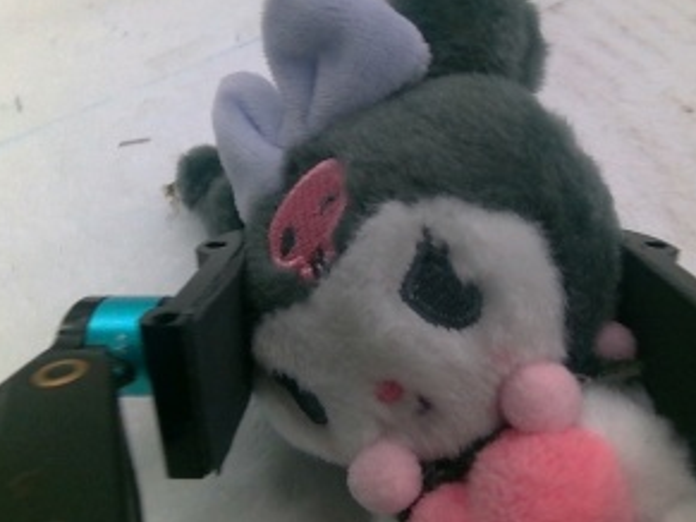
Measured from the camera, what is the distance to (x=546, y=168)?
0.237ft

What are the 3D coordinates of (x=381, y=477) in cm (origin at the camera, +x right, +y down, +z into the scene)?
(0.5, 3.0, 7.1)

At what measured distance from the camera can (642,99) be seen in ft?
0.482

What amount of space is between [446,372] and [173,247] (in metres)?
0.084

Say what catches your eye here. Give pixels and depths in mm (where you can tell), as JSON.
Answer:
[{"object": "plush toy", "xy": [438, 319], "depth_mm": 72}, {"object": "pink skull badge", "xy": [307, 216], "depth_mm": 80}, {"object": "lilac bow", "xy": [319, 68]}]

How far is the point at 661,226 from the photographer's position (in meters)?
0.127

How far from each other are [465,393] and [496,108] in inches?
1.62

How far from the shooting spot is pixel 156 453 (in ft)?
0.325

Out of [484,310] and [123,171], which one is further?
[123,171]

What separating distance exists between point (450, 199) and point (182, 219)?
84 mm

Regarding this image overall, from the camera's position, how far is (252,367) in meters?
0.089

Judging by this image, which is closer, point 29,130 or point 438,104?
point 438,104

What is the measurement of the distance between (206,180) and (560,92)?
0.104m

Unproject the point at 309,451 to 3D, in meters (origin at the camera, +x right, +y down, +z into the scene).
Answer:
(-0.006, 0.030, 0.084)

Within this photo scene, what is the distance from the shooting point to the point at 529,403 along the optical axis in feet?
0.222

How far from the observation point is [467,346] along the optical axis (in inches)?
2.80

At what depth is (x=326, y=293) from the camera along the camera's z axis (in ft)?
0.249

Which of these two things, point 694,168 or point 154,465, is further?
point 694,168
